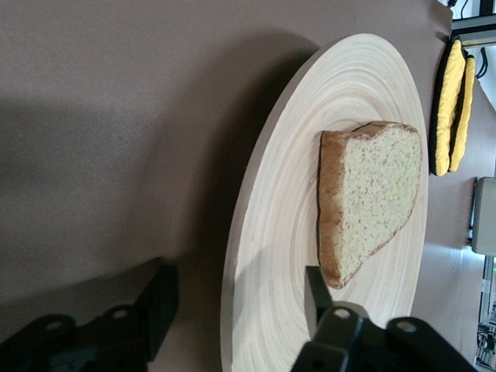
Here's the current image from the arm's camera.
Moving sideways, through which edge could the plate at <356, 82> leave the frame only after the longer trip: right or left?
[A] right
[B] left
B
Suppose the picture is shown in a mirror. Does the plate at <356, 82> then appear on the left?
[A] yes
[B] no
A
